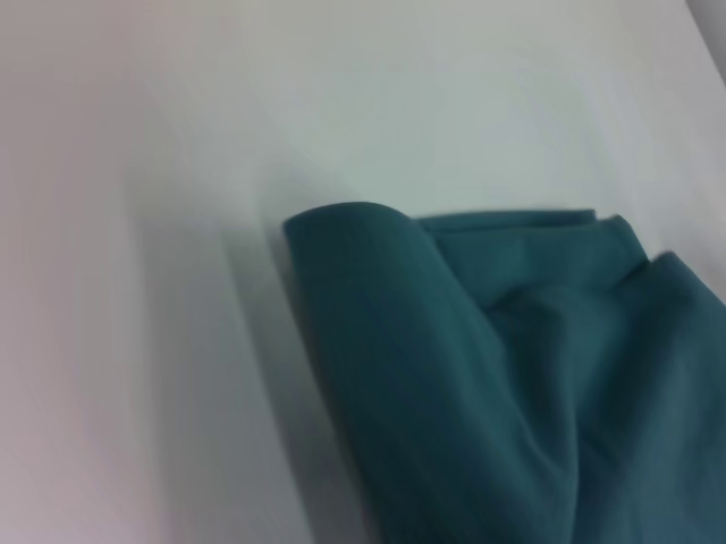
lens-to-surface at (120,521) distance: 6.7 inches
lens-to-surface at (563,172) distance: 15.9 inches
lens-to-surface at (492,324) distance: 11.3 inches
